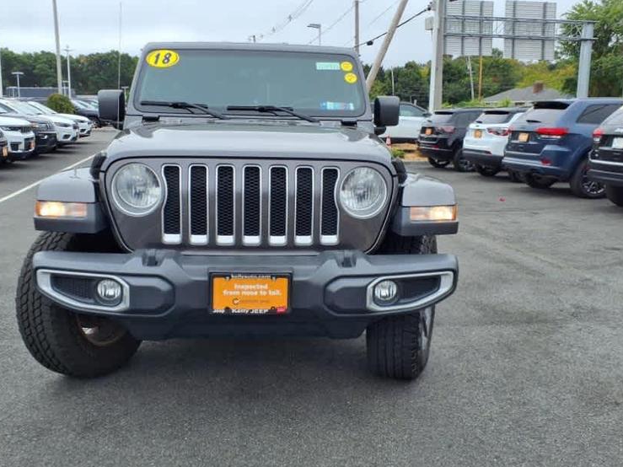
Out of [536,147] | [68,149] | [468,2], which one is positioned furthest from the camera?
[468,2]

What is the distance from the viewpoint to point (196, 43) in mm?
4720

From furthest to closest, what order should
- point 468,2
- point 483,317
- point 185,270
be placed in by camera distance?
1. point 468,2
2. point 483,317
3. point 185,270

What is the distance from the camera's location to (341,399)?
11.6ft

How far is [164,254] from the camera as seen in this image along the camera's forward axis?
2.99 meters

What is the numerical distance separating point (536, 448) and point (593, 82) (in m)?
62.7

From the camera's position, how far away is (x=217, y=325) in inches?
122

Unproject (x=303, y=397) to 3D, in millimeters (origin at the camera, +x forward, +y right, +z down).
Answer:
(3559, -40, 848)

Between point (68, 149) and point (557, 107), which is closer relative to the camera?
point (557, 107)

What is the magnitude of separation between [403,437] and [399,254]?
34.1 inches

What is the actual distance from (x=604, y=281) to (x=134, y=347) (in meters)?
4.25

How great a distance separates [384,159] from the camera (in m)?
3.23

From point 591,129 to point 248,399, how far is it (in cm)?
978

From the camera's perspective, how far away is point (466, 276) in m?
6.22

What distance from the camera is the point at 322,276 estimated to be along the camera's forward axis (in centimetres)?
297

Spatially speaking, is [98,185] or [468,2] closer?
[98,185]

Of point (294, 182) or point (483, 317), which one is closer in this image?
point (294, 182)

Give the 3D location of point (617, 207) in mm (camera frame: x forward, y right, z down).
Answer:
(10785, 4740, -400)

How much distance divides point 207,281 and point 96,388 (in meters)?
1.15

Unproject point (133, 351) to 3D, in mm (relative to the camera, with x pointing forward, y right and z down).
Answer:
(3969, -1037, 685)

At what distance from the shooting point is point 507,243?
7.91 meters

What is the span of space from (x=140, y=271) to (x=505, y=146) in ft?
37.8

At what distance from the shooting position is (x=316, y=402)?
351 centimetres
